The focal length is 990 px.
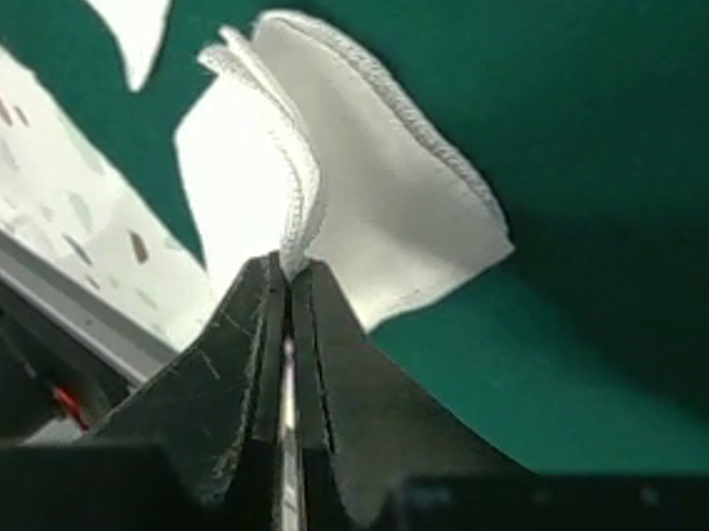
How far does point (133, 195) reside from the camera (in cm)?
26.0

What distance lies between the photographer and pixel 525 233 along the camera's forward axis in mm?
137

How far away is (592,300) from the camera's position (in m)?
0.135

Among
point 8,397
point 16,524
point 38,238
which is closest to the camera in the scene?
point 16,524

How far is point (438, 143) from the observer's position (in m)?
0.137

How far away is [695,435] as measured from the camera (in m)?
0.138

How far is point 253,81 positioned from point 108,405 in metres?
0.311

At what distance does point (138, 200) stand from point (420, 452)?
236 mm

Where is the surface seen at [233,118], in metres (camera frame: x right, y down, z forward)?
(-0.019, -0.023, 0.152)

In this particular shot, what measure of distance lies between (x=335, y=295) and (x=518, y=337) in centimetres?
3.9

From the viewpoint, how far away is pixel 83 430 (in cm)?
48.1

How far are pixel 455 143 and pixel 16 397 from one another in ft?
1.252

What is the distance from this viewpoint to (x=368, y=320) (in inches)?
6.94

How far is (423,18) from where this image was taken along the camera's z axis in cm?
12.3

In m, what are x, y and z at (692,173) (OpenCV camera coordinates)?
(0.036, -0.010, 0.107)

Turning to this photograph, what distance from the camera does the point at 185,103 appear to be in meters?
0.191

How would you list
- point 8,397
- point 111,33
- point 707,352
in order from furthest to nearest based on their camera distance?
point 8,397, point 111,33, point 707,352

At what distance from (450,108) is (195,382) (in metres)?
0.055

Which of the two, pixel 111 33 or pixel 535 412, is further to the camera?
pixel 111 33

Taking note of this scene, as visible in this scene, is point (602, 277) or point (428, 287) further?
point (428, 287)

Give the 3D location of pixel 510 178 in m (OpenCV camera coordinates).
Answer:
(0.020, -0.012, 0.131)

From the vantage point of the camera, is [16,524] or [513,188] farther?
[513,188]

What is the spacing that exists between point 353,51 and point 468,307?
47 millimetres
